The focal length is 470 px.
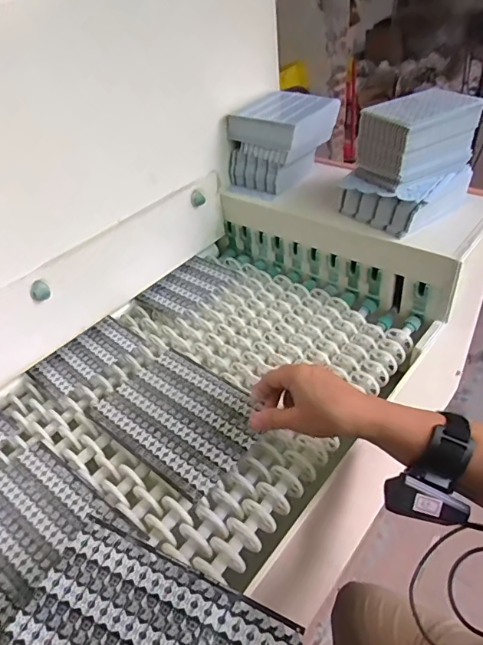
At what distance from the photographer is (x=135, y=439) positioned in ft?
1.758

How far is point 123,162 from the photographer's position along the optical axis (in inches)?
28.74

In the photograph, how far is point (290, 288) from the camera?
742mm

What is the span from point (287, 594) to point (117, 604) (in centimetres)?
42.5

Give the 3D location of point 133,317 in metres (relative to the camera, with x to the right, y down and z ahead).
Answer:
(-0.169, -0.008, 0.737)

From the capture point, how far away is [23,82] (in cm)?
61.9

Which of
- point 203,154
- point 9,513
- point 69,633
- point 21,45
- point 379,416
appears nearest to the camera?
point 69,633

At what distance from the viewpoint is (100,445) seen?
565 mm

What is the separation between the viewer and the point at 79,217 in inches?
29.06

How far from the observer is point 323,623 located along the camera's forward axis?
1166 mm

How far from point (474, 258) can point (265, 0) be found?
0.514 metres

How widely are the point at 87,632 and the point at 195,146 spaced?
2.186 feet

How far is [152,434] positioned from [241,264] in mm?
368

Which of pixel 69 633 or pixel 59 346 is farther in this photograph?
pixel 59 346

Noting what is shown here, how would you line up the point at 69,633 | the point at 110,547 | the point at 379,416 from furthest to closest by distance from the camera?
the point at 379,416 > the point at 110,547 > the point at 69,633

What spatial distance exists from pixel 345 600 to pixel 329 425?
1.726 feet

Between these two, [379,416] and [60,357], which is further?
[60,357]

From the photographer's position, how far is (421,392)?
0.902 meters

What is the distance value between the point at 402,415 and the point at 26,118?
1.991 feet

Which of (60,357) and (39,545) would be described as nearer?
(39,545)

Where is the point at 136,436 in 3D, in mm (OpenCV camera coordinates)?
(-120, 131, 538)

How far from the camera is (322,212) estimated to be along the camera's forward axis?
70.9 centimetres

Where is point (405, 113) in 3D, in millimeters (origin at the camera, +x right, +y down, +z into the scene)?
(203, -257, 580)
